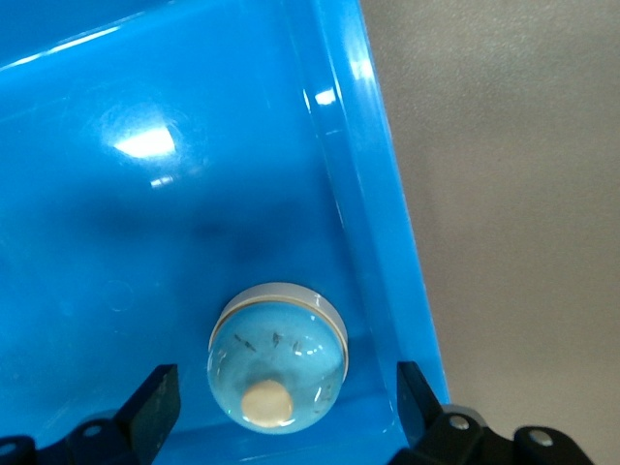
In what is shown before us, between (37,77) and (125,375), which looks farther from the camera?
(125,375)

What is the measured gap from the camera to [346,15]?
0.116 meters

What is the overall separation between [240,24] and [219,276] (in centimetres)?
10.7

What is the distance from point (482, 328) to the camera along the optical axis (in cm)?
17.8

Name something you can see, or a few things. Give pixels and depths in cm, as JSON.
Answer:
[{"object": "bell", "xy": [276, 358], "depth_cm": 14.4}]

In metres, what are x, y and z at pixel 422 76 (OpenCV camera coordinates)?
(0.044, -0.063, 0.150)

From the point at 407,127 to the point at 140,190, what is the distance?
0.118m

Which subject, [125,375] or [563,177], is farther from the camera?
[125,375]

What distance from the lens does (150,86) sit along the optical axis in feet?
0.502

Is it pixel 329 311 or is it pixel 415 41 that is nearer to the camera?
pixel 415 41

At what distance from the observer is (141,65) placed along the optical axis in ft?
0.496

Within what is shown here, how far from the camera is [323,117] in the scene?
15.0 cm

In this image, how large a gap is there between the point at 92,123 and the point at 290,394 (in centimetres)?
13.9

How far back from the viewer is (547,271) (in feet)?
0.554

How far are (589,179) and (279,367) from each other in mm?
150

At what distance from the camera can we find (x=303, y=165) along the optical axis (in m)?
0.157

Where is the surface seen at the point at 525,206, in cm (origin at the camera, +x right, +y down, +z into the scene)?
(9.3, -1.2, 16.2)

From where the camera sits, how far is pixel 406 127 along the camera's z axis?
0.155 meters
